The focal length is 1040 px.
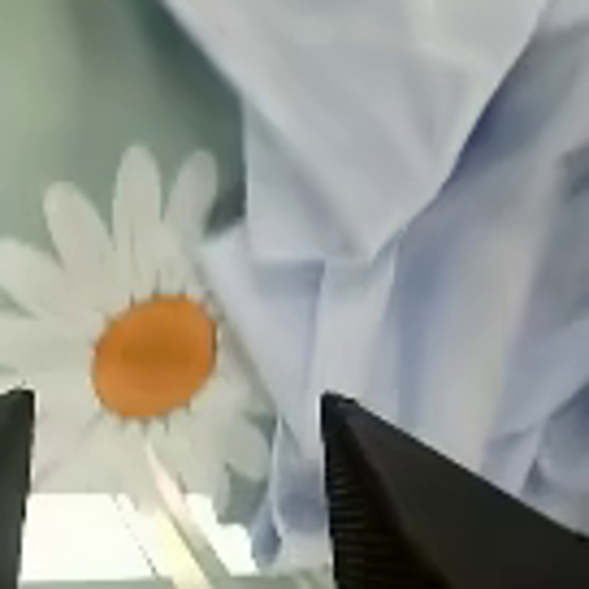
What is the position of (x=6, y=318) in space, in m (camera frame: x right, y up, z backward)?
(-0.071, -0.006, -0.253)

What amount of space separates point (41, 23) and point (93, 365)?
0.291 ft

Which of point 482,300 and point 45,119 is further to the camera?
point 482,300

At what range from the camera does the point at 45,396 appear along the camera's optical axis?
0.265 metres

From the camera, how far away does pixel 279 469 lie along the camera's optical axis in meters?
0.317

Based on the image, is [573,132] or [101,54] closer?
[101,54]

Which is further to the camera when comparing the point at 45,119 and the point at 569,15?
the point at 569,15

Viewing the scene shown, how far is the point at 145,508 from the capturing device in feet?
0.964

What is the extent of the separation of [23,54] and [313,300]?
0.370ft

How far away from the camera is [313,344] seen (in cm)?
30.9

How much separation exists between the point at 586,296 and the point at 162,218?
0.167m

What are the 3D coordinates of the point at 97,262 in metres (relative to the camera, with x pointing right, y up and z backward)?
(-0.050, 0.008, -0.263)

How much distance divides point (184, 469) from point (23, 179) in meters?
0.099

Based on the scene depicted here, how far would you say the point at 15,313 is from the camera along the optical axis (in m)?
0.254

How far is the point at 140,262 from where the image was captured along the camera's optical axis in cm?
27.0

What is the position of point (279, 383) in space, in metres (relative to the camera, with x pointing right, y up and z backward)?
(-0.005, -0.026, -0.307)

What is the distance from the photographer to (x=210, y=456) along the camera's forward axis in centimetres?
30.2

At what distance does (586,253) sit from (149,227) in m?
0.164

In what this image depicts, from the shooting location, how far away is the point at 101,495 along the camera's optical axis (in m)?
0.284

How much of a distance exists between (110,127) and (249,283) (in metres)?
0.062

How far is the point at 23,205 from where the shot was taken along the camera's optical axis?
0.248 m
